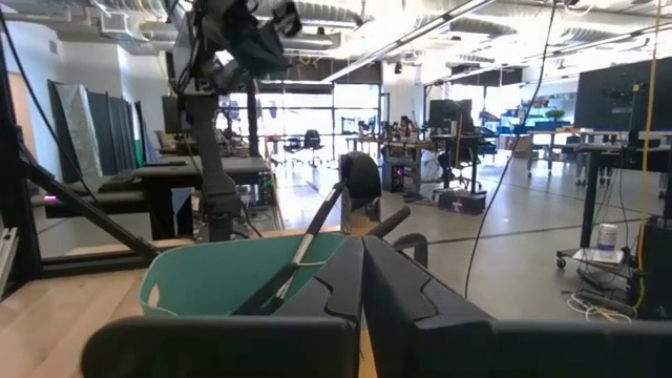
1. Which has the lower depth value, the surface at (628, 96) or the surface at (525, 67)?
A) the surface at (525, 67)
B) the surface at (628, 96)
B) the surface at (628, 96)
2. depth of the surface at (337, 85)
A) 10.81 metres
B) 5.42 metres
B) 5.42 metres
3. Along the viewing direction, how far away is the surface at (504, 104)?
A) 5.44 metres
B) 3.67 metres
A) 5.44 metres
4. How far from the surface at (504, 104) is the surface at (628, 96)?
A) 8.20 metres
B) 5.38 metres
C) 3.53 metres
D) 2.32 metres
C) 3.53 metres
